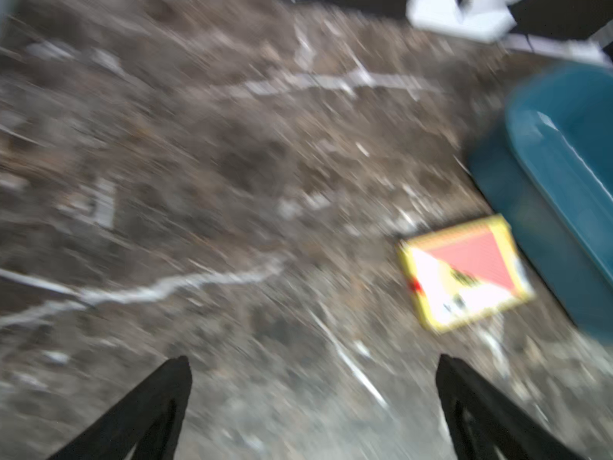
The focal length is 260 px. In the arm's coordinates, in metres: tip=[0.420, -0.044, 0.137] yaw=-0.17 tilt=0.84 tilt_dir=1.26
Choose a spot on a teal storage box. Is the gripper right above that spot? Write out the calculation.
Teal storage box: at (579, 165)
Where the gripper would land: (292, 347)
Offset right in the picture ≈ 0.321 m
Offset up in the picture ≈ 0.174 m
Picture right, in the arm's axes = (cos(yaw), sin(yaw)) = (cos(-0.17), sin(-0.17)) = (0.986, -0.169)
Picture up, in the arm's axes = (-sin(yaw), cos(yaw)) = (0.169, 0.986)
Move = offset right × picture right + offset up × picture up = 0.321 × (0.986, -0.169) + 0.174 × (0.169, 0.986) = (0.346, 0.117) m
Target = tip + move = (0.420, -0.044) + (0.346, 0.117) = (0.766, 0.073) m
Length of the move = √(0.346² + 0.117²) = 0.365 m
Lined up (within 0.02 m)? 0.365 ≥ 0.02, so no
